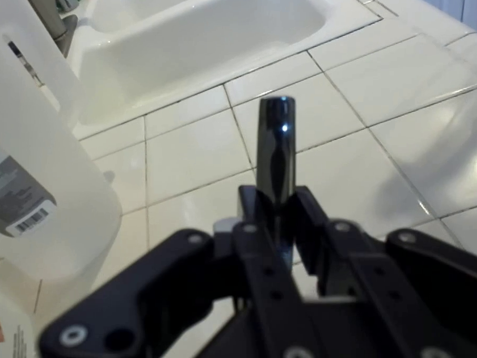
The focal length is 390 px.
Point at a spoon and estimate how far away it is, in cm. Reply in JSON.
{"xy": [276, 152], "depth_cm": 16.0}
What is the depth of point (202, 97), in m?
0.490
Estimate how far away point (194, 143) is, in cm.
43.3
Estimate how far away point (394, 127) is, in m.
0.345
